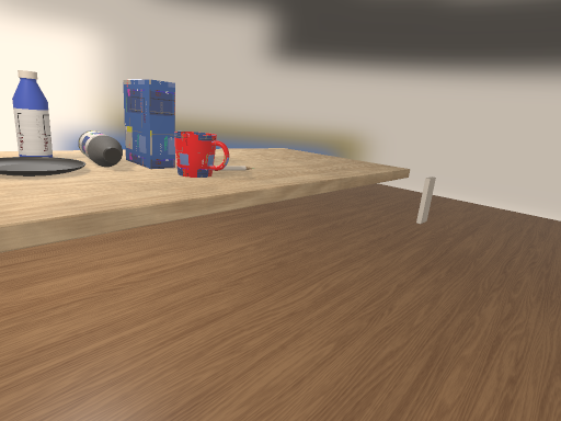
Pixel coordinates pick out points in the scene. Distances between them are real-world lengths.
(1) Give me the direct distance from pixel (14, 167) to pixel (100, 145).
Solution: 5.7 inches
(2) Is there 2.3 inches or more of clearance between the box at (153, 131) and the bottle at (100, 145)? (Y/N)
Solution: N
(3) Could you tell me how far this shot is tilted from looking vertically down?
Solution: 75 degrees
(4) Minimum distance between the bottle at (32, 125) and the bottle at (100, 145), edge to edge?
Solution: 2.1 inches
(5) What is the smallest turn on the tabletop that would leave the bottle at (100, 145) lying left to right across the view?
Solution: 52 degrees
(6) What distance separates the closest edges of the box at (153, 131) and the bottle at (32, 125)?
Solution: 5.7 inches
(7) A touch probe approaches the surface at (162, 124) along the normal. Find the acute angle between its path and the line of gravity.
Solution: 90 degrees
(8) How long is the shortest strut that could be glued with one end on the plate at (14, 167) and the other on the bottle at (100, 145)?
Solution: 0.7 inches
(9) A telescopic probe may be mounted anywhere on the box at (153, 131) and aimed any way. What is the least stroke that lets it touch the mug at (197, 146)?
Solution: 1.6 inches
